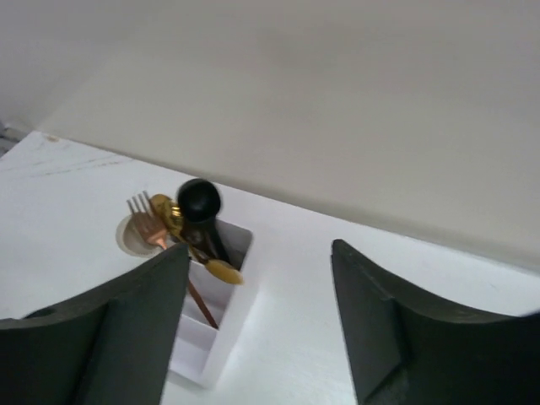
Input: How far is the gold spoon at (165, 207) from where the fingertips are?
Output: 8.8in.
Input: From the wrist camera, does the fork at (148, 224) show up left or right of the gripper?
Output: Left.
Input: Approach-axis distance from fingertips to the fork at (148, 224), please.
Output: 4.8in.
